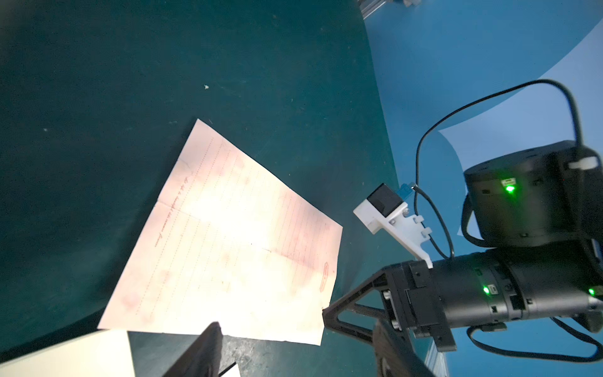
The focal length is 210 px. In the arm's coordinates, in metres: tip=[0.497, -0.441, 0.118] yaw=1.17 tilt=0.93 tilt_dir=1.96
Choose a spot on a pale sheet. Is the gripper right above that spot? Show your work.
Pale sheet: at (233, 258)
Spot straight below the gripper: (212, 286)
Gap right in the image ≈ 0.017 m
Gap up in the image ≈ 0.018 m
Image right, in the arm's axes = (cos(yaw), sin(yaw)) = (cos(1.17), sin(1.17)) = (0.390, 0.921)
Image up, in the arm's axes = (-sin(yaw), cos(yaw)) = (-0.921, 0.390)
Move = gap right · image right + gap up · image up = 0.017 · (0.390, 0.921) + 0.018 · (-0.921, 0.390) = (-0.010, 0.023) m
Goal = tip + move = (0.497, -0.441) + (-0.010, 0.023) = (0.487, -0.418) m
Distance to move = √((-0.010)² + 0.023²) = 0.025 m
Lined up (within 0.02 m)? 0.025 ≥ 0.02, so no
